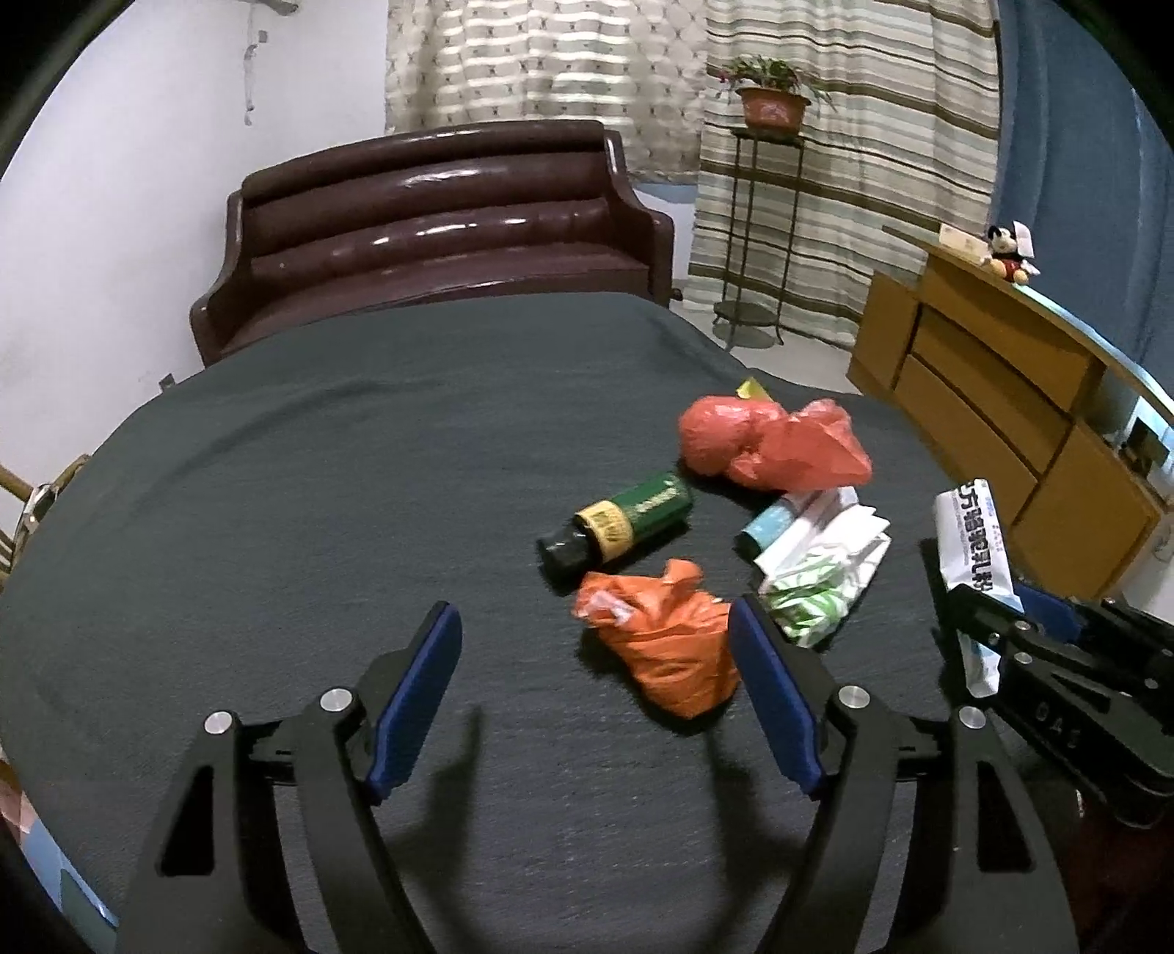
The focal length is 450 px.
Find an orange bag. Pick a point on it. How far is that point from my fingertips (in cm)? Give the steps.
Where the fingertips would meet: pixel (593, 610), depth ≈ 13.1 cm
Orange bag: pixel (664, 646), depth ≈ 12.4 cm
Forward = object depth - fingertip depth = 12.4 - 13.1 = -0.7 cm
Right of the fingertips ≈ 2.1 cm
Down from the fingertips ≈ 1.0 cm
Straight-line distance = √(forward² + right² + down²) = √((-0.7)² + 2.1² + 1.0²) = 2.4 cm
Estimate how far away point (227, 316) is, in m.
1.13
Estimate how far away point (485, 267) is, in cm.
147.3
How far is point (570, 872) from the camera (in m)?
0.09
